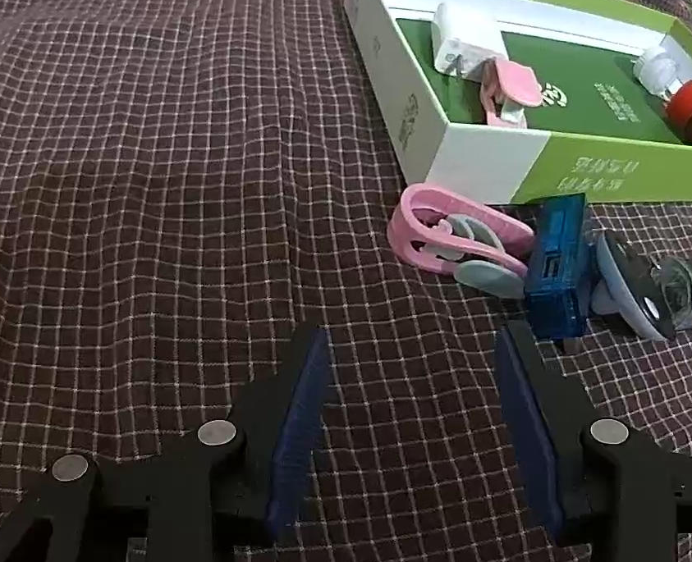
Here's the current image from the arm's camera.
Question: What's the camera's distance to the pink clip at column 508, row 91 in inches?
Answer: 6.8 in

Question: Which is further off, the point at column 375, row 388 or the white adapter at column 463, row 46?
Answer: The white adapter at column 463, row 46

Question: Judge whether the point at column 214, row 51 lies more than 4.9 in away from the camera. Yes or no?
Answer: Yes

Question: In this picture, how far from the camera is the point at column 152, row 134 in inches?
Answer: 6.6 in

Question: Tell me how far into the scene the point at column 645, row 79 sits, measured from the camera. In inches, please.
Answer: 9.7 in

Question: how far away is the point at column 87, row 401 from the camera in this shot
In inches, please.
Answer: 4.7 in

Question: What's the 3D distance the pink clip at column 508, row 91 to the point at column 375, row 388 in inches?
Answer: 4.7 in

